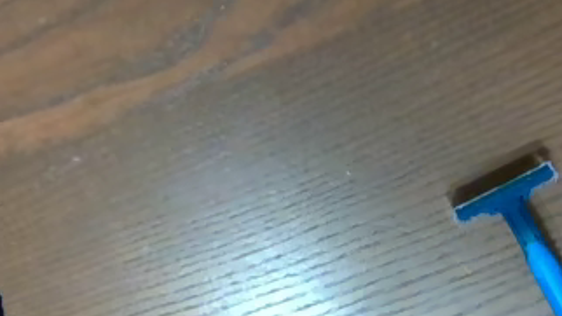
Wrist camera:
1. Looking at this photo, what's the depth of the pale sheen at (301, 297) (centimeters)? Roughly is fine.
26 centimeters
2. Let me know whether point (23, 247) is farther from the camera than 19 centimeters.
yes
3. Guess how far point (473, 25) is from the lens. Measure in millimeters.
219 millimeters
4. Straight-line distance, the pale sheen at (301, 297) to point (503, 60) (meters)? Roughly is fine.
0.13 meters
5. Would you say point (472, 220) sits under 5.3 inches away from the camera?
no
